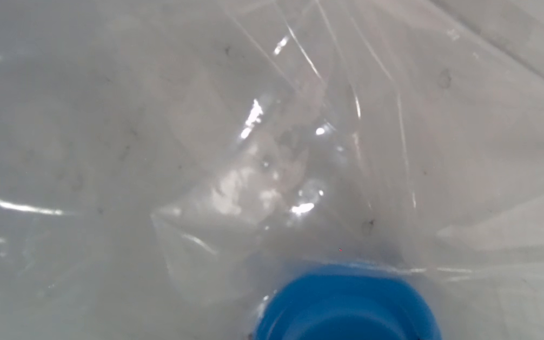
Could you estimate how far pixel <213, 2> is from the camera? No need to be exact. Don't use digits.

four inches

How much distance separates the camera from pixel <243, 18>? No need to be exact. Don't use digits.

four inches

If I'm looking through this camera, how far away is pixel <78, 141>? No need to be exact. Don't use digits.

four inches

I'm checking: pixel <423, 162> further than 2 inches from the camera? Return a boolean.

true

Report the depth value at pixel <476, 242>. No need to be exact. Don't use digits.

four inches

